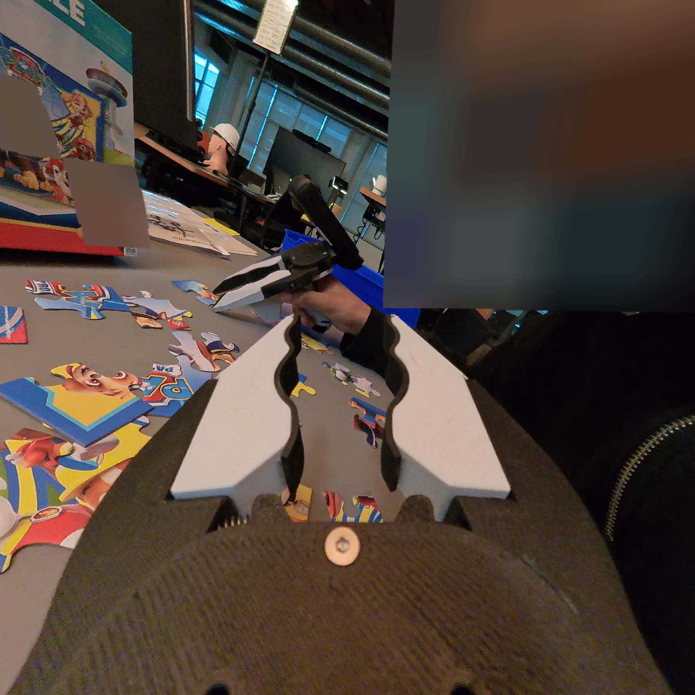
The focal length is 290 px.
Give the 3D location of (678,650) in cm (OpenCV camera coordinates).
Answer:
(16.8, 15.4, 14.8)

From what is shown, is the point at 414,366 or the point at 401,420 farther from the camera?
the point at 414,366

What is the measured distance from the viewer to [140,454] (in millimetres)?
70

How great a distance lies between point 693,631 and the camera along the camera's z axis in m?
0.15

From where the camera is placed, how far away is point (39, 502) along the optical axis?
4.89 inches

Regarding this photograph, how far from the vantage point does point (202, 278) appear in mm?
417

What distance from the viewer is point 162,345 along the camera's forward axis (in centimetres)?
25.0

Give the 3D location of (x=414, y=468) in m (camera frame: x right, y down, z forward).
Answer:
(0.016, 0.028, 0.068)

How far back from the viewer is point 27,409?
0.500ft

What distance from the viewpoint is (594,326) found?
0.840 feet

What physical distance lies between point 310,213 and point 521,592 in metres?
0.35

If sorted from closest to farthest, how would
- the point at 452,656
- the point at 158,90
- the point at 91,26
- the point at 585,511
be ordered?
the point at 452,656 → the point at 585,511 → the point at 91,26 → the point at 158,90

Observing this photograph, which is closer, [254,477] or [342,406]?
[254,477]

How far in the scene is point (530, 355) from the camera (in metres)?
0.30

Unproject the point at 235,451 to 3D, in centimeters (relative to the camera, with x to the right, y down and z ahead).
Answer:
(-2.7, 2.5, 7.1)

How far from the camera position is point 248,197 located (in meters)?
2.29

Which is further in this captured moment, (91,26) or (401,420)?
(91,26)

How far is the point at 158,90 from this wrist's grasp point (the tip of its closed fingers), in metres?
0.45

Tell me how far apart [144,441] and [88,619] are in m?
0.15

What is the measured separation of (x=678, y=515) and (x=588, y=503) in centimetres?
5.8

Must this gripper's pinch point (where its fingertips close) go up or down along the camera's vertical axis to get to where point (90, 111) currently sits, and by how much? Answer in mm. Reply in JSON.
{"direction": "up", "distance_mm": 201}

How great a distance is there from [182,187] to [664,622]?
299.1 cm

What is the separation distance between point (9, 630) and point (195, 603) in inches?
4.45

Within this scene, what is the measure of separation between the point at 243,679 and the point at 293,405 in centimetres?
5.3

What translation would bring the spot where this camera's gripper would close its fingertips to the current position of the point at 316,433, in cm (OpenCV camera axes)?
(-2.7, 8.9, 10.1)

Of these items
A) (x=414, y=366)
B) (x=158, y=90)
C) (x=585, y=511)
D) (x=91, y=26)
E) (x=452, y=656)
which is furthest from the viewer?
(x=158, y=90)

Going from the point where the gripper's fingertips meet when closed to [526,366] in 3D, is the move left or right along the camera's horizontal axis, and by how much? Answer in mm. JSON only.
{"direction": "right", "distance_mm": 185}
